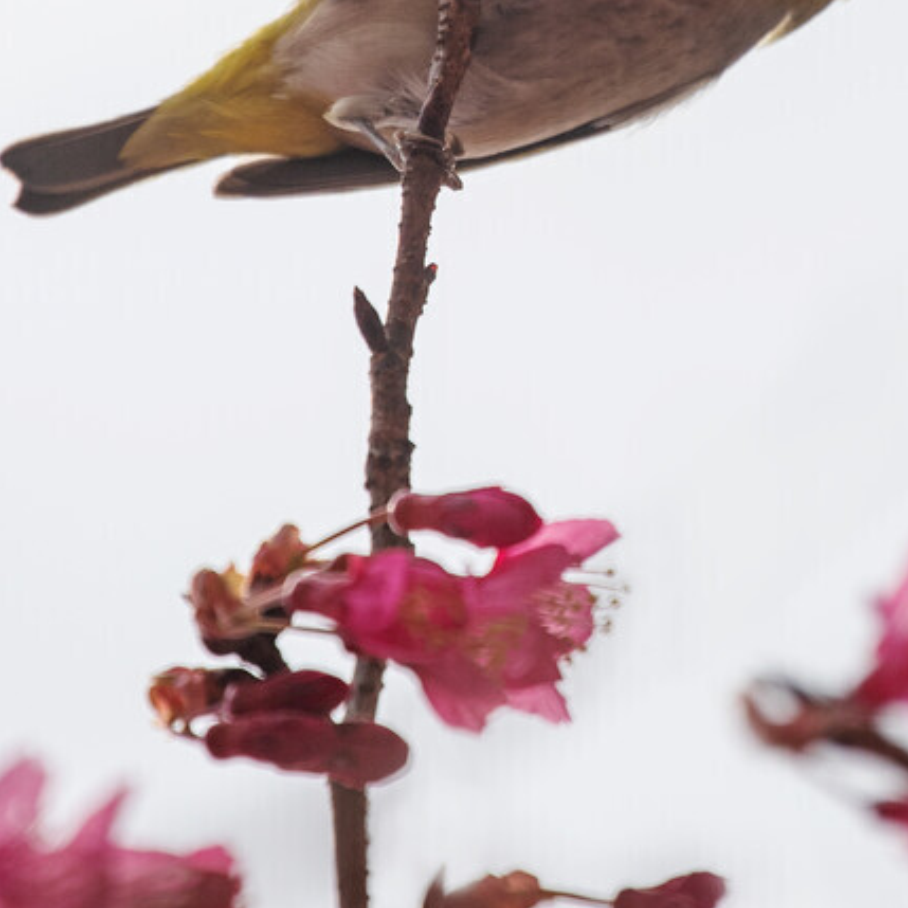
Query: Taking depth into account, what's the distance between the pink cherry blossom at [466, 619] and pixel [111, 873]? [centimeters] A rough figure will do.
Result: 5 centimeters.
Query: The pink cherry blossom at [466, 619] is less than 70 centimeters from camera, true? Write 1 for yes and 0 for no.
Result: 1
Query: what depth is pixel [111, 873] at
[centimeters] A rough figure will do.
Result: 29 centimeters.
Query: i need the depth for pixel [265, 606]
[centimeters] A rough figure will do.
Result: 32 centimeters.
